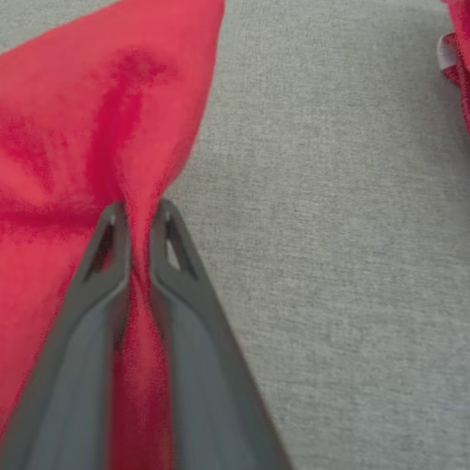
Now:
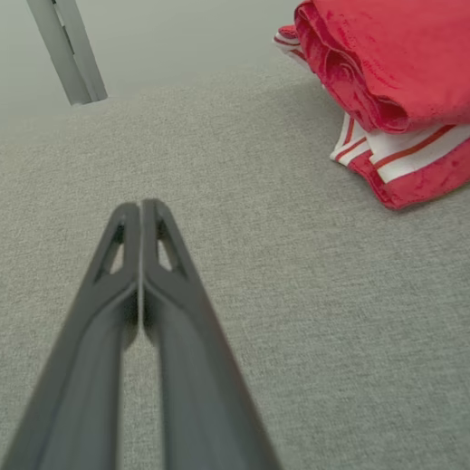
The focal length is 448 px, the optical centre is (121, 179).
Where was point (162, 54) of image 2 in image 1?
out of view
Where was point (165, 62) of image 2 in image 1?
out of view
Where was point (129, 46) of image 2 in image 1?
out of view
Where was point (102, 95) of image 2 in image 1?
out of view
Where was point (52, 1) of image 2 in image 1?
out of view
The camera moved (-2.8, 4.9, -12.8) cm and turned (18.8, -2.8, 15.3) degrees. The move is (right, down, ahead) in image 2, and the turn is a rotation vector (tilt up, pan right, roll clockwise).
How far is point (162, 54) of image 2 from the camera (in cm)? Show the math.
In image 1: out of view, so can't triangulate
Depth by eye ≈ 76.1 cm
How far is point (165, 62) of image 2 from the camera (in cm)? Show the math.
In image 1: out of view, so can't triangulate
Depth by eye ≈ 76.9 cm
